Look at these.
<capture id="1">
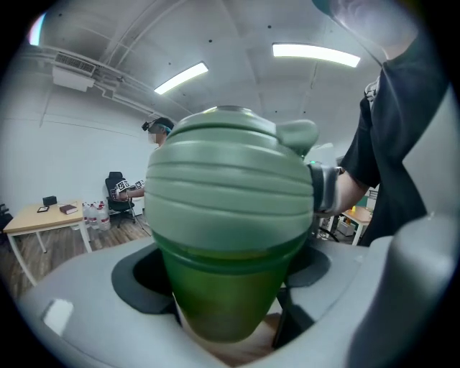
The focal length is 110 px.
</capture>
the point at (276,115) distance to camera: 3.7 meters
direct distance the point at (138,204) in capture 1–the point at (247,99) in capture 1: 4.6 meters
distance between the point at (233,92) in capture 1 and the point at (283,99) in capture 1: 1.6 meters
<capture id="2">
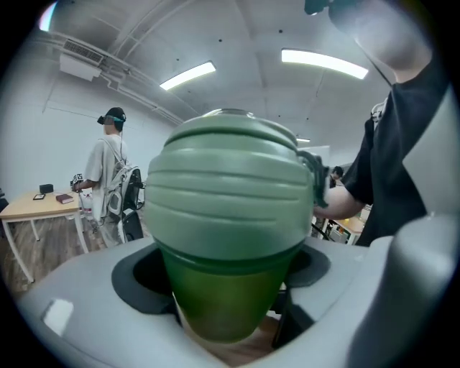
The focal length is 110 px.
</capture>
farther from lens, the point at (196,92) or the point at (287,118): The point at (287,118)
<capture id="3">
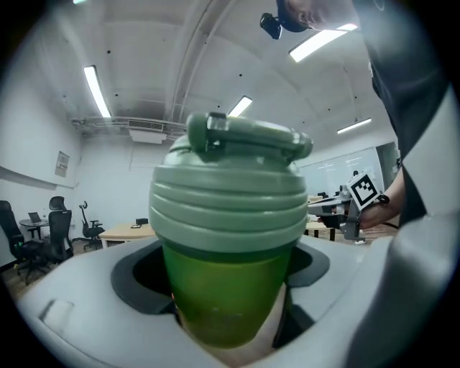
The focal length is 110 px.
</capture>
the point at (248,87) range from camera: 2.1 meters
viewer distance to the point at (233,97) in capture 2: 3.0 meters
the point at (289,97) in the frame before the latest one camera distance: 2.4 meters
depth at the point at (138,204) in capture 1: 2.4 meters
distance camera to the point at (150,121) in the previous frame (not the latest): 2.6 meters
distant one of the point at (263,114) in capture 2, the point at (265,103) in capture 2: The point at (263,114) in capture 2
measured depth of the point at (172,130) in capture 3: 2.7 meters
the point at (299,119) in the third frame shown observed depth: 3.2 meters
